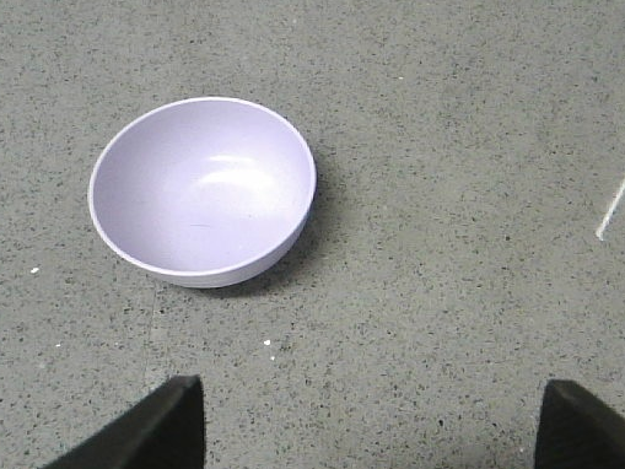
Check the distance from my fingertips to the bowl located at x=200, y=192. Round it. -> Approximately 33 centimetres
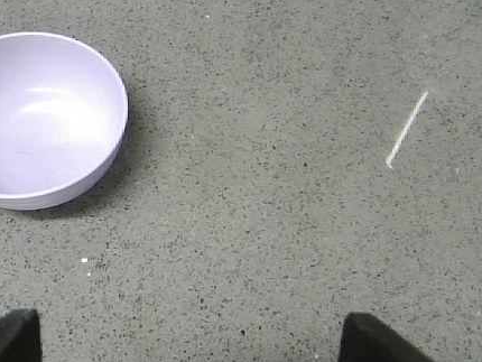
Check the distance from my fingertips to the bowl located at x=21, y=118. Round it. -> Approximately 33 centimetres
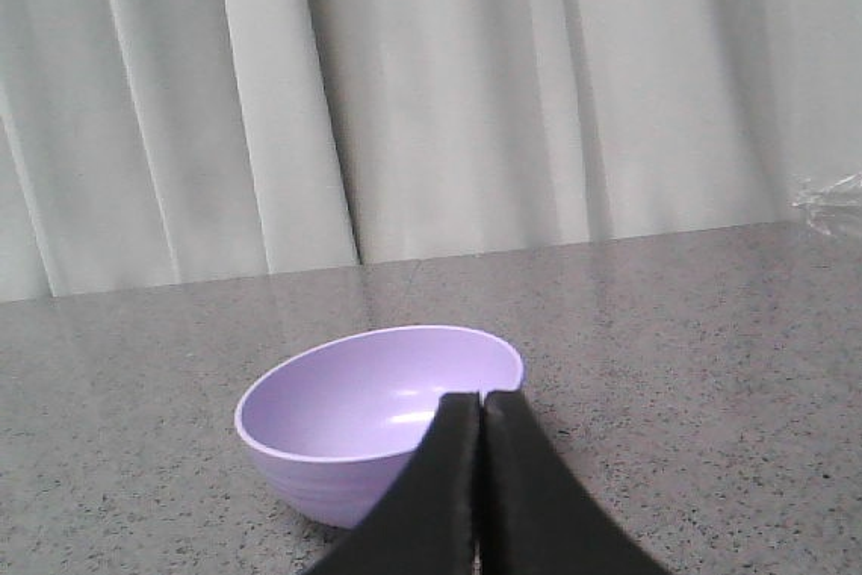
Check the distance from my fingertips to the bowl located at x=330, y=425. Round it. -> Approximately 28 centimetres
